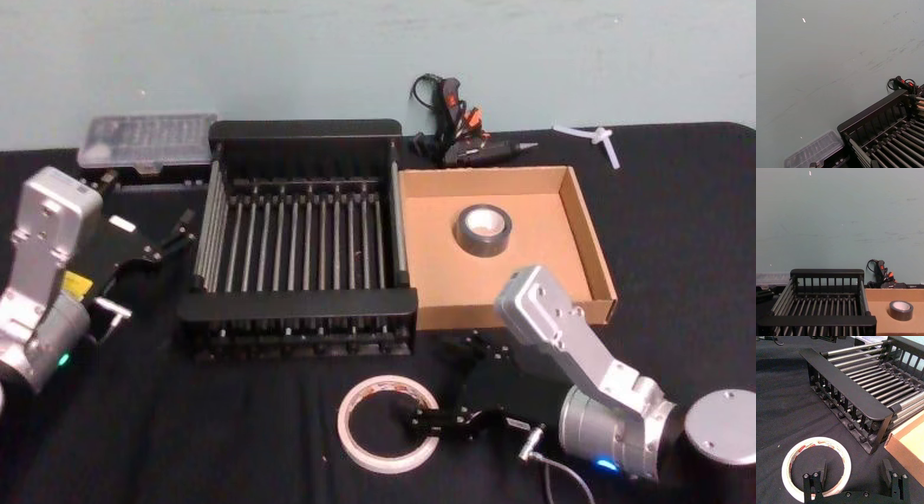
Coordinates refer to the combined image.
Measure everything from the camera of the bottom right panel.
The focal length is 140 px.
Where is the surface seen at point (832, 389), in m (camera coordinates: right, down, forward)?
(-0.014, -0.056, 0.259)

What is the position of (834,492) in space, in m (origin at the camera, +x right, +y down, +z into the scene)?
(-0.007, 0.087, 0.165)

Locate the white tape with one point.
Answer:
(816, 467)

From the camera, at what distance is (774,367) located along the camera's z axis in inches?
15.72

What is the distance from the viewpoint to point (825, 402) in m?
0.293

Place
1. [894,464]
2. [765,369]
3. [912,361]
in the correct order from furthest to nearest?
[912,361] → [765,369] → [894,464]

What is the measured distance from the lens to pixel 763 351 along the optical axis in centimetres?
47.0

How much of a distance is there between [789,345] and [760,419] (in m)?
0.373

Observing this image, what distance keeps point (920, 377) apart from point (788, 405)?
1.046 feet

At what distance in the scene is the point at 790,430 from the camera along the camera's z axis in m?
0.242

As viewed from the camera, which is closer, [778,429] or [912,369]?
[778,429]

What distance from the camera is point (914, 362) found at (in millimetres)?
430

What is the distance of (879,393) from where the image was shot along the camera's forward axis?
1.023 ft

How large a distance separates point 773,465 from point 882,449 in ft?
0.540

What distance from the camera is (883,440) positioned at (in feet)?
0.723

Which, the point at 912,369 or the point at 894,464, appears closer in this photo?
the point at 894,464

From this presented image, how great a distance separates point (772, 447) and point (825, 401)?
13.4 centimetres

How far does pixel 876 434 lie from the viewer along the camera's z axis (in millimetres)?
196
